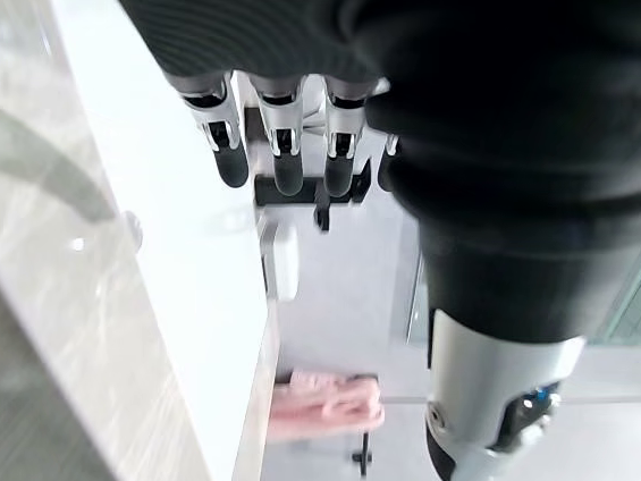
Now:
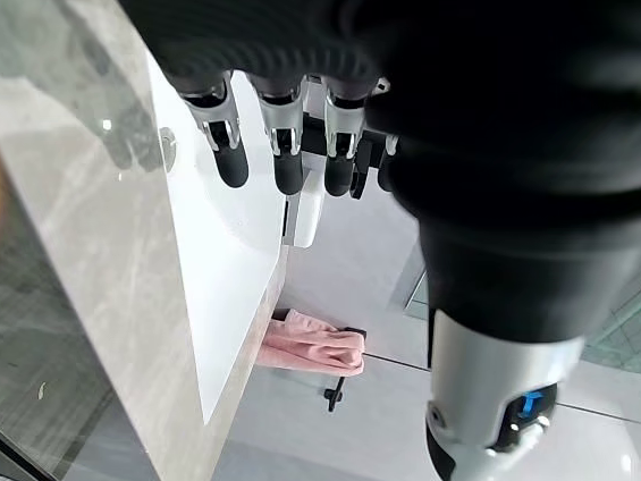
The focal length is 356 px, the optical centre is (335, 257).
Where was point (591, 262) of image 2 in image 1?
on the gripper
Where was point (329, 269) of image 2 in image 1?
[322, 317]
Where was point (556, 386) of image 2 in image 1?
on the gripper
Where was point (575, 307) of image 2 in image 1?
on the gripper
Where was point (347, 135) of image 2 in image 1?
on the gripper
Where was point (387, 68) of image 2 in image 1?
on the gripper
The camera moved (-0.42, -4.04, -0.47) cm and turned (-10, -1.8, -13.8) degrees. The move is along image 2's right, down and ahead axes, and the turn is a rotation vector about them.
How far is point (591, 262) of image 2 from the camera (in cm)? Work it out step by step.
Same point in image 1: it moves with the camera, so can't triangulate
Estimated depth: about 6.5 cm
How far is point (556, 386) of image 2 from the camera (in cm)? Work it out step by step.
Same point in image 1: it moves with the camera, so can't triangulate
Estimated depth: about 9.8 cm
